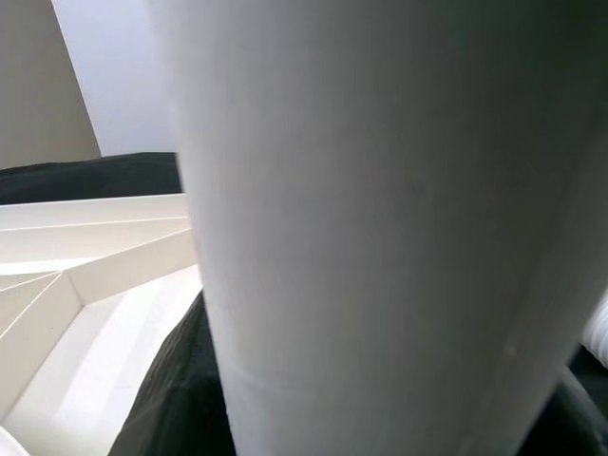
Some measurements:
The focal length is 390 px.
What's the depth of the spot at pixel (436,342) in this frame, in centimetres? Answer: 5.1 cm
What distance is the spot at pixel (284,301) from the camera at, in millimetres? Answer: 51 mm
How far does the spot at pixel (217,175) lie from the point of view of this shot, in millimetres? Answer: 51 mm
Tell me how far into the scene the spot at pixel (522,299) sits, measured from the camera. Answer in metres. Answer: 0.051 m
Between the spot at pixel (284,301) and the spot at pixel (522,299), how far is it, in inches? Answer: 1.2 in
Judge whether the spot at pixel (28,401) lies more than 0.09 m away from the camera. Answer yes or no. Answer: yes
